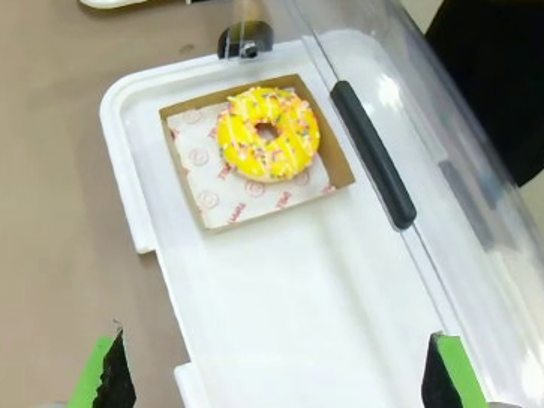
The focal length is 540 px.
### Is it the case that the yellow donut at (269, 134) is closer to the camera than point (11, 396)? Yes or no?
No.

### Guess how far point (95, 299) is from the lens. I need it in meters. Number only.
0.440

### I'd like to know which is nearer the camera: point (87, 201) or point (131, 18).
point (87, 201)

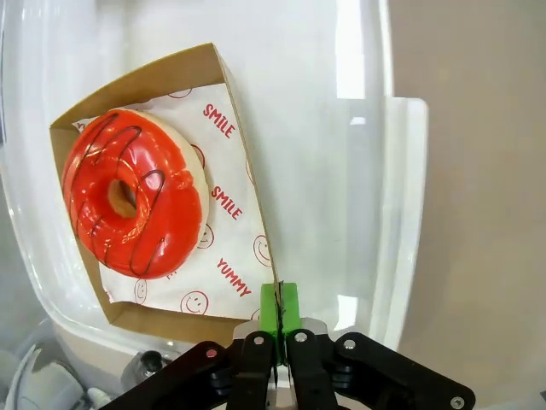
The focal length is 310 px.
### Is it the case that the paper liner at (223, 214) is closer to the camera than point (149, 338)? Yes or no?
Yes.

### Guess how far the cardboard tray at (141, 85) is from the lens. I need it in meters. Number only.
0.149

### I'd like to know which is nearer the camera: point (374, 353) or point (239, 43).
point (374, 353)

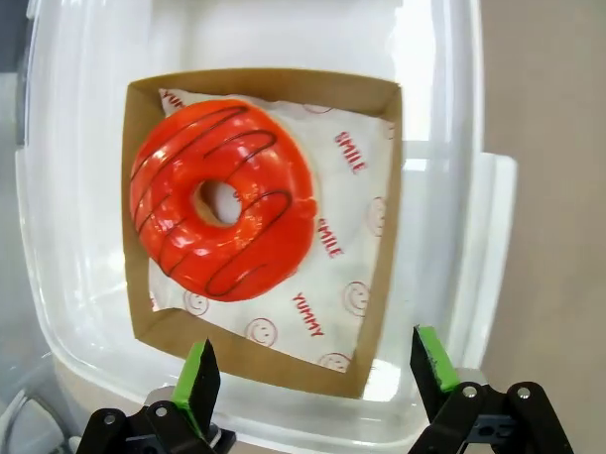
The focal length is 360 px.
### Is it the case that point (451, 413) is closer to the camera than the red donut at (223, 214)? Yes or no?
Yes.

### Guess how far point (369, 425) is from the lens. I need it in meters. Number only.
0.180

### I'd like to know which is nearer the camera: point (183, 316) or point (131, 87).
point (131, 87)

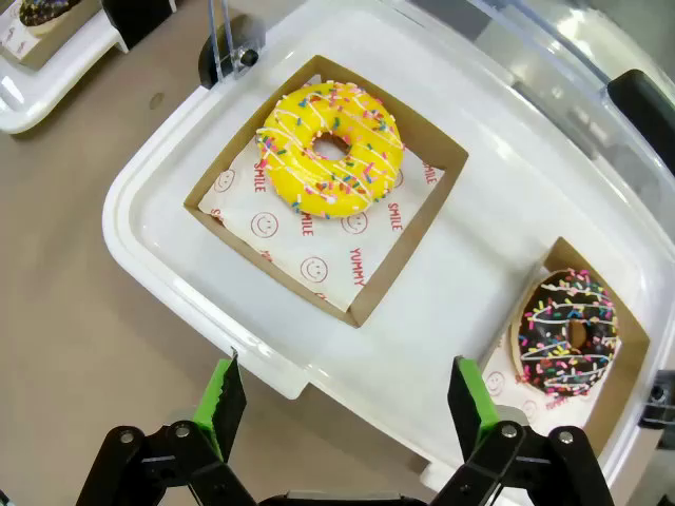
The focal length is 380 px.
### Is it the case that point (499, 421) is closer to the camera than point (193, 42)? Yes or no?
Yes.

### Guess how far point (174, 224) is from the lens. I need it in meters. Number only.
0.234

